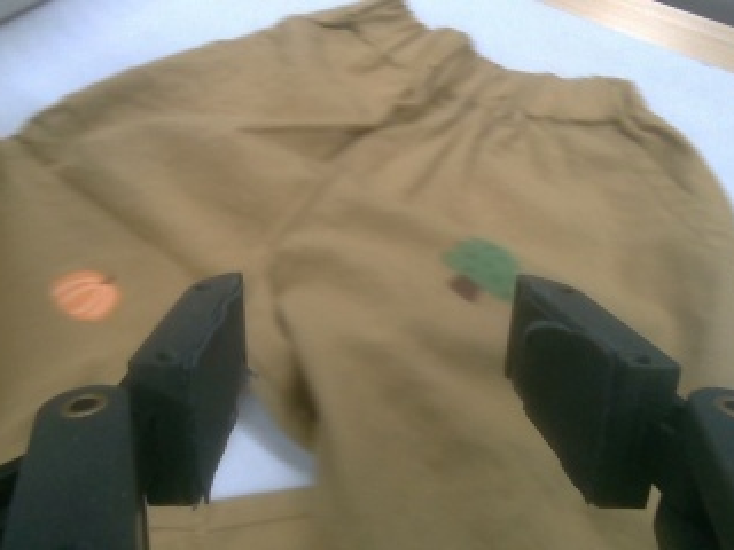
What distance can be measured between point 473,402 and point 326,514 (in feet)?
0.221

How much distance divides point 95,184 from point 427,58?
0.692 ft

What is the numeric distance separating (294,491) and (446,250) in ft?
0.401

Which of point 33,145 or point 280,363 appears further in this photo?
point 33,145

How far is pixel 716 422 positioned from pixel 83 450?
7.7 cm

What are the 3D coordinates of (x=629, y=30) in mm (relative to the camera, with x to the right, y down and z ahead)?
(185, -173, 365)

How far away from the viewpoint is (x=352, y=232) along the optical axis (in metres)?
0.235

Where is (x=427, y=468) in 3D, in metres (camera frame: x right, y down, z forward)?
(0.021, 0.068, 0.176)

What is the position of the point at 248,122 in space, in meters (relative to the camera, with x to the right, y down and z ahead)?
(-0.066, -0.085, 0.274)

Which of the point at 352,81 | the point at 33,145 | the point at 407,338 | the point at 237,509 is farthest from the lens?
the point at 352,81

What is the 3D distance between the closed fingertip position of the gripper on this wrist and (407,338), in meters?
0.092

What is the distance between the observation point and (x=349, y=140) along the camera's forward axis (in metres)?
0.271

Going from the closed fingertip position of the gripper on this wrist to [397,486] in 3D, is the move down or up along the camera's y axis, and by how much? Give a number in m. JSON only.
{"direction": "down", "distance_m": 0.064}

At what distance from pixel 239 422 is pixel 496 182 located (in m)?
0.172

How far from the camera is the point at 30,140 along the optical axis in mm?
256

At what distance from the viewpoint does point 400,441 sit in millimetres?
178

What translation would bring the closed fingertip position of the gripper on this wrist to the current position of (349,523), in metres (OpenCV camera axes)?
(-0.006, 0.073, 0.050)

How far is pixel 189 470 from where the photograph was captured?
6.8cm

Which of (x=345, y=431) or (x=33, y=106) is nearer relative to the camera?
(x=345, y=431)

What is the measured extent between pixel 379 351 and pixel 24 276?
158mm

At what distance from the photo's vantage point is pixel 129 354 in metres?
0.195

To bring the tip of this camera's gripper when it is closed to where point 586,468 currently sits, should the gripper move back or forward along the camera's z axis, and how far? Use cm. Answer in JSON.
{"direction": "back", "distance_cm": 3.4}

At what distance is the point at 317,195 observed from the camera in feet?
0.811

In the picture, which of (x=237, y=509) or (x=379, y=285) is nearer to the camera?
(x=237, y=509)

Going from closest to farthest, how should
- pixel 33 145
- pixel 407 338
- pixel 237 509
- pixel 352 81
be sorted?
pixel 237 509, pixel 407 338, pixel 33 145, pixel 352 81

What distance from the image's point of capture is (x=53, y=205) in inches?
9.21

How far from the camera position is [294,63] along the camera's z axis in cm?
30.6
